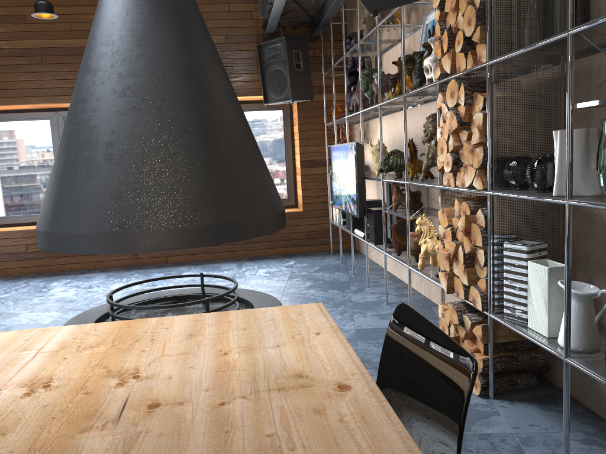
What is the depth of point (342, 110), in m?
5.716
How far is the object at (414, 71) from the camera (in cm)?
351.8
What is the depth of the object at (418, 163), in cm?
362.2
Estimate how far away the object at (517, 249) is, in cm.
250.8
